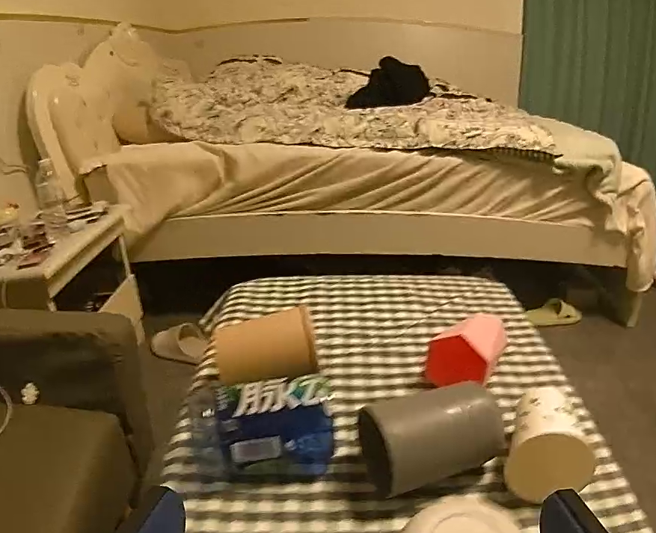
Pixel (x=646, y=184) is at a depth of 1.3m.
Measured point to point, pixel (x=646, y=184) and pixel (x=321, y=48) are 1.9m apart.
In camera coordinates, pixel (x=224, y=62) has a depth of 2.1m.
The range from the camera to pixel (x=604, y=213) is 1.3m.
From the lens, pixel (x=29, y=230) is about 1.1m away.
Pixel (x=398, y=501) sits 0.3m from the camera.
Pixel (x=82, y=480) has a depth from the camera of 0.6m.
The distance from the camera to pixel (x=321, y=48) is 2.5m.
